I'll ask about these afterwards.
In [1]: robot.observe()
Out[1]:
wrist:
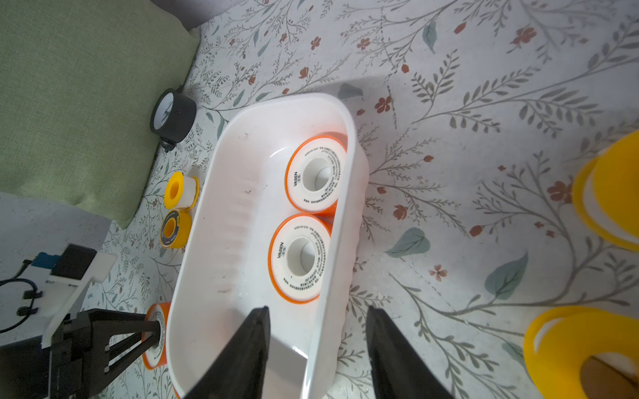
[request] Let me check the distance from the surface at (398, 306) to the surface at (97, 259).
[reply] 315 mm
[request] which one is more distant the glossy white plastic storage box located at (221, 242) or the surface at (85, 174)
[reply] The surface at (85, 174)
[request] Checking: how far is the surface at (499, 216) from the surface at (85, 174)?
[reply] 584 mm
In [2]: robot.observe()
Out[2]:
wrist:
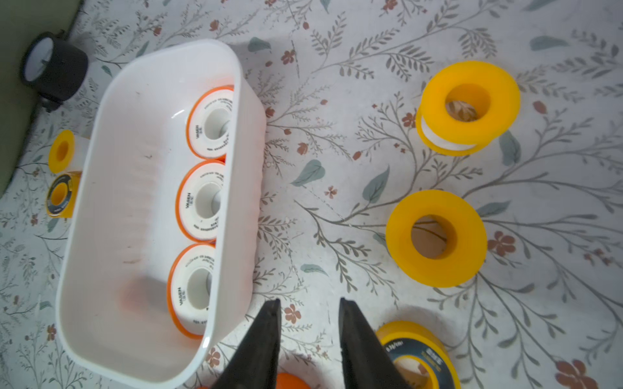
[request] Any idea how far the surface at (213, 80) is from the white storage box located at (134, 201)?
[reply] 146 mm
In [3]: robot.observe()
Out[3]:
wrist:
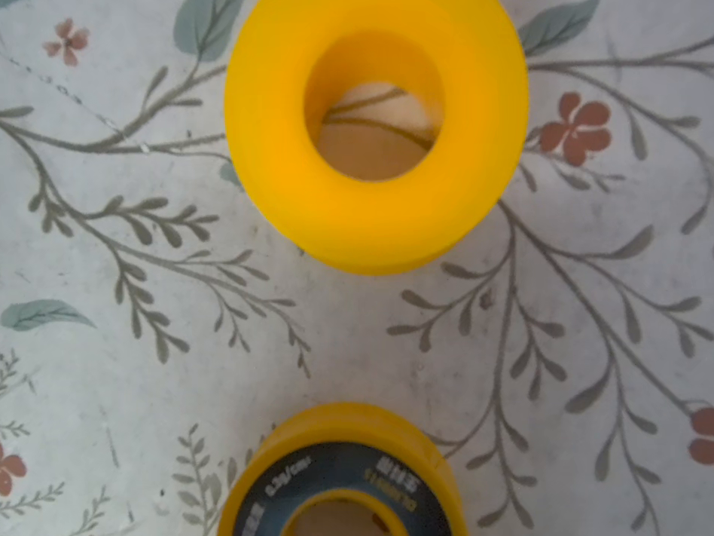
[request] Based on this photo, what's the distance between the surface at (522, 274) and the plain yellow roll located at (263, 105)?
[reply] 69 mm
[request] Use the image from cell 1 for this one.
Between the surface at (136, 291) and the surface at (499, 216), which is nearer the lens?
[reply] The surface at (499, 216)
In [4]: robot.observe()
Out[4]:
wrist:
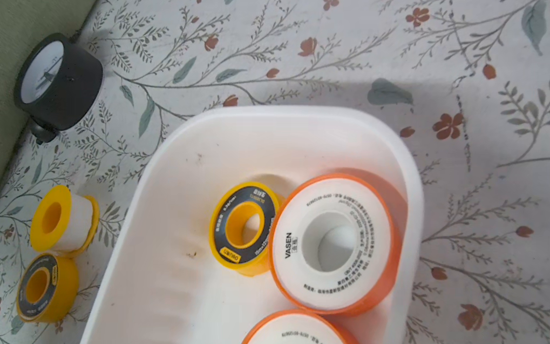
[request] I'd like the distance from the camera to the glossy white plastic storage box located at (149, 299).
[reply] 223 mm
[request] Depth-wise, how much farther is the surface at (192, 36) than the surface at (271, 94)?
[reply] 82 mm
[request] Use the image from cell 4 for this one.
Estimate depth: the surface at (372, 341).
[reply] 180 mm
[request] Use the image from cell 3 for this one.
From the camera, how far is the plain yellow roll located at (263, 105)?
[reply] 101 mm
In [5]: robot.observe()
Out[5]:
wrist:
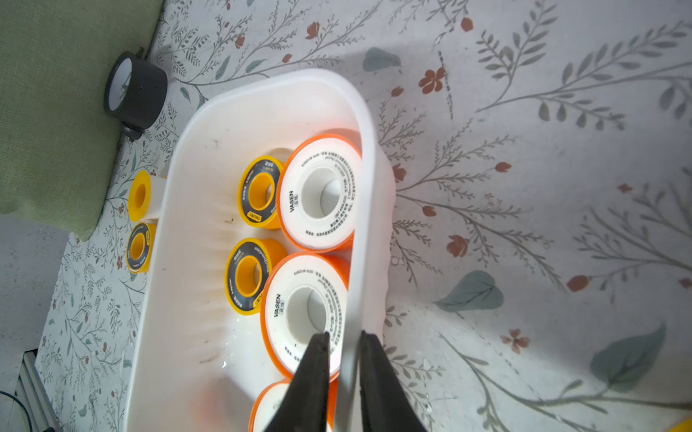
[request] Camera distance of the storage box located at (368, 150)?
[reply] 103 mm
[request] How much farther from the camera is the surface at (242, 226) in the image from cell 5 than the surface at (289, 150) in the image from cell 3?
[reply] 113 mm
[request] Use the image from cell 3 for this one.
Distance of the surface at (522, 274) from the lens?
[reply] 122 mm
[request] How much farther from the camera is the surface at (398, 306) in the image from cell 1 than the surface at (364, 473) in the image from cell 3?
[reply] 70 mm
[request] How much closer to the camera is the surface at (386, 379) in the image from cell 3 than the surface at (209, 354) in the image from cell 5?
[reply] 76 mm
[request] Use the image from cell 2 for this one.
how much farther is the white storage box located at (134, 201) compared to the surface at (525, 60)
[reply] 66 mm
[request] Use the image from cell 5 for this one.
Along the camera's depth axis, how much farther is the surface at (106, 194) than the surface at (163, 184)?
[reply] 108 mm
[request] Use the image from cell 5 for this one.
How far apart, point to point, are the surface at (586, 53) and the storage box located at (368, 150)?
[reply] 126 mm
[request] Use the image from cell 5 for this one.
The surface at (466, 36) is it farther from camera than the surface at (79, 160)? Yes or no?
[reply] No
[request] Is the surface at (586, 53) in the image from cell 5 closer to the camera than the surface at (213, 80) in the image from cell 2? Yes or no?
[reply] Yes
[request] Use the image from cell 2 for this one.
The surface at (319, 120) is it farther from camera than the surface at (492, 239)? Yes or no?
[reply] Yes
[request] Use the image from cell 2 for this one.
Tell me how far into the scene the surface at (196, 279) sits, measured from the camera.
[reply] 197 mm
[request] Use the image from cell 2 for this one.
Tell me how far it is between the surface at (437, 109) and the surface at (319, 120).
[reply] 99 mm
